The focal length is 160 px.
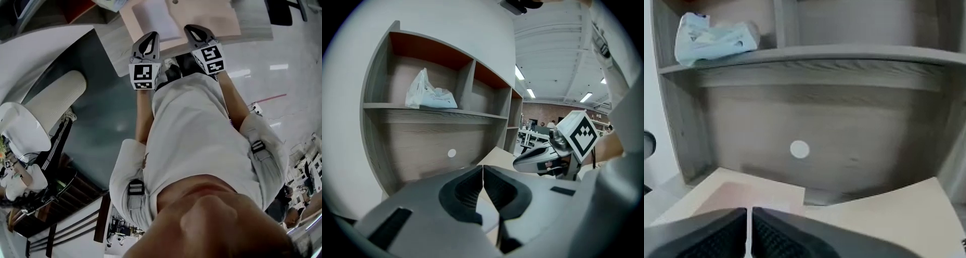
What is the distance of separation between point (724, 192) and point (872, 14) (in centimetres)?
49.2

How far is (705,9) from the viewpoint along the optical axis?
0.313 meters

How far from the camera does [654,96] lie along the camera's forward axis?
44.6 cm

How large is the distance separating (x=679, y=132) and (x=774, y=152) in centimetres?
27.5

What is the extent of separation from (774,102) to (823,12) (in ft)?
0.743

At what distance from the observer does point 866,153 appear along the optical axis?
399mm

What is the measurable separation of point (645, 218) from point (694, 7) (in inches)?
22.51

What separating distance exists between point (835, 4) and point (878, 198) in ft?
1.310

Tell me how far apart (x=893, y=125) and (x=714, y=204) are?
0.425 meters

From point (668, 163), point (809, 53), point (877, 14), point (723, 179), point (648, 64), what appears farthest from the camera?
point (668, 163)

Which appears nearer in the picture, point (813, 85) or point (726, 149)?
point (813, 85)

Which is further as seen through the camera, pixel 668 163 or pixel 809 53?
pixel 668 163

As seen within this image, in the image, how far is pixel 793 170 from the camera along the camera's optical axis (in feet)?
1.481

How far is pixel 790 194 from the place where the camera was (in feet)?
1.188

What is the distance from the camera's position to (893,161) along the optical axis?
0.395m

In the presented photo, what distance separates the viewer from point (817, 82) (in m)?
0.355

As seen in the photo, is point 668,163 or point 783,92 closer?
point 783,92

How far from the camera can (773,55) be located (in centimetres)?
23.4

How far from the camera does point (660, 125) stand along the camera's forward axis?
1.584ft

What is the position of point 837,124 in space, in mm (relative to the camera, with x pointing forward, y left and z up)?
(388, -74, 11)

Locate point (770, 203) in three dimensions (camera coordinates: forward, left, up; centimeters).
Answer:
(35.9, 7.4, -17.5)

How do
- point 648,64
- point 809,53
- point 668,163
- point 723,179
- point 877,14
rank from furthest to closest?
point 668,163
point 648,64
point 723,179
point 877,14
point 809,53

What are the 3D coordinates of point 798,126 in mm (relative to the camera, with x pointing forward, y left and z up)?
(405, 15, 7)
